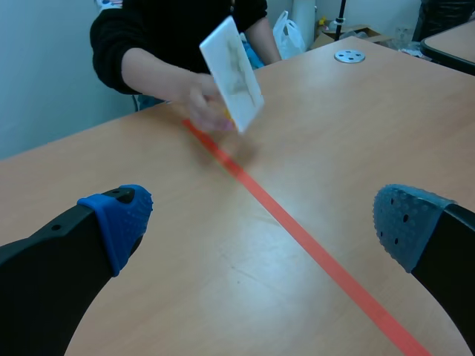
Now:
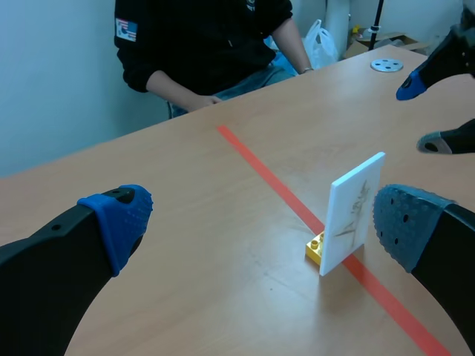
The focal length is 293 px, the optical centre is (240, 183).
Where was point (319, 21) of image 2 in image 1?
[286, 12]
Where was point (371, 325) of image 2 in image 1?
[336, 311]
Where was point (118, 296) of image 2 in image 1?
hidden
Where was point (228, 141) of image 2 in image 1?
[194, 134]
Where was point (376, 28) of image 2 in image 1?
[341, 20]
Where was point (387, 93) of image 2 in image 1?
[351, 84]
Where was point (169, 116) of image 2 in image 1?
[135, 109]
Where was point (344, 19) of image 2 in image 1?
[310, 11]
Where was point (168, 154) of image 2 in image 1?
[132, 149]
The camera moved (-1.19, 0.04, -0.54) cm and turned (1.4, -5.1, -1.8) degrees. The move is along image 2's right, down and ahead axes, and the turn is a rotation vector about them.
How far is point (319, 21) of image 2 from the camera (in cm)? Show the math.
In image 1: (286, 12)
Lens distortion: small
With the camera's turn undone = (286, 12) rotated by (-1.4, 5.1, 1.8) degrees = (318, 20)
Shift in x = 318 - 319 = -1 px, too small to triangulate
Depth by eye: about 181.2 cm
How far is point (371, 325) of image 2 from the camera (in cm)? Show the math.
In image 1: (336, 311)
Lens distortion: small
With the camera's turn undone = (336, 311) rotated by (-1.4, 5.1, 1.8) degrees = (363, 328)
Shift in x = 363 - 371 = -8 px, too small to triangulate
Depth by eye: about 30.4 cm
